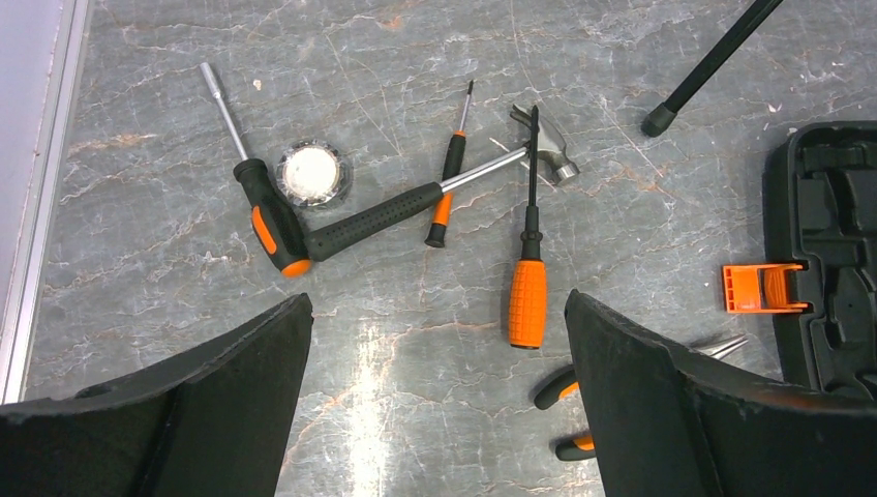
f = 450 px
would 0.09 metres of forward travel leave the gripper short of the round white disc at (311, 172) Yes.
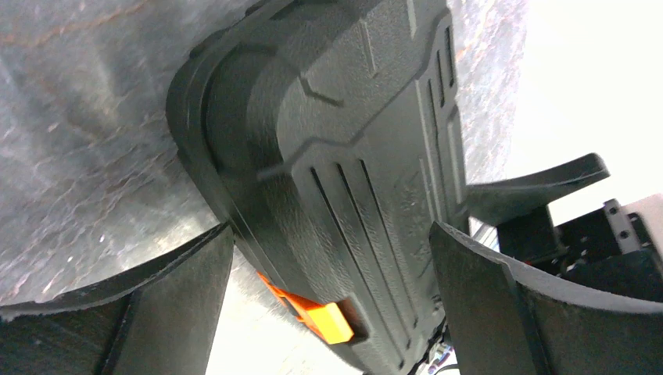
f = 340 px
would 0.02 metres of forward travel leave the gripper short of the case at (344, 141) No.
